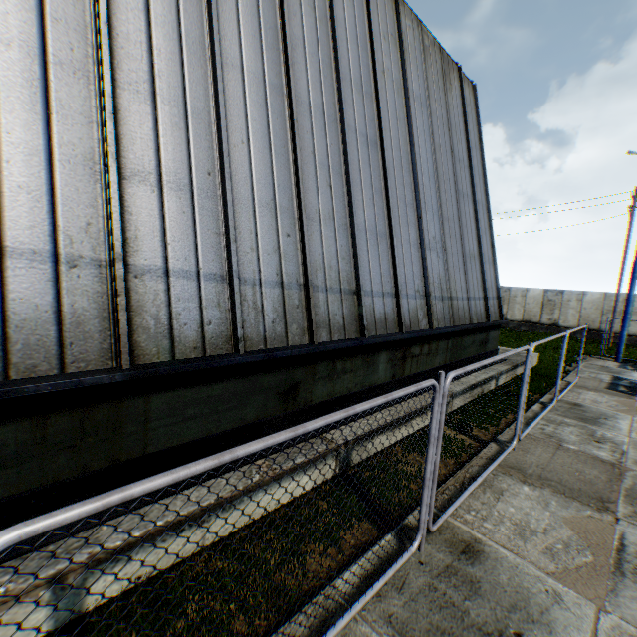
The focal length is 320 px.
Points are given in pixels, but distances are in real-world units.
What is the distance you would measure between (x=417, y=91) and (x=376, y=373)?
847 cm

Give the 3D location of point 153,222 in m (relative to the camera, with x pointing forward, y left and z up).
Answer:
(3.99, 2.06, 1.20)

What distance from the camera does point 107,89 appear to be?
3666mm

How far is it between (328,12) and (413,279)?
20.2 feet

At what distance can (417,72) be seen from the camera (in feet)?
31.4

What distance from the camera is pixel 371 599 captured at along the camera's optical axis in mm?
3213

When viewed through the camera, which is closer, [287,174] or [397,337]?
[287,174]

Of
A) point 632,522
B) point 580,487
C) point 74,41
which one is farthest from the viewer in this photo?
point 580,487

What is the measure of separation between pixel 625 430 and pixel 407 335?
5.94m

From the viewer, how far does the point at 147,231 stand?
3.93 metres

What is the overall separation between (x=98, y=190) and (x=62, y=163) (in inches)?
14.9

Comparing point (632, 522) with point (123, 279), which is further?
point (632, 522)

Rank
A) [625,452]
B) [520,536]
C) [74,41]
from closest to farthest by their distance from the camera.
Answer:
[74,41]
[520,536]
[625,452]

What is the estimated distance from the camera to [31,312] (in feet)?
10.3

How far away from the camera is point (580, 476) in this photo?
5.67 m

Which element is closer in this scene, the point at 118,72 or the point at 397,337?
the point at 118,72

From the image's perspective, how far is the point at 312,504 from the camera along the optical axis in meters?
4.73

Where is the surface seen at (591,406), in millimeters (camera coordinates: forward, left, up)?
(9328, -8002, -2580)

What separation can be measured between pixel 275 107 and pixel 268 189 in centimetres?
156

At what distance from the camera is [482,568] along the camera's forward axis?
3654 millimetres

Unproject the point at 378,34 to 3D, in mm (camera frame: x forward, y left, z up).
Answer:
(8203, -1551, 7319)

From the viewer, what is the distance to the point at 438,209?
381 inches

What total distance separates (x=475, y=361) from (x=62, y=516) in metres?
11.8
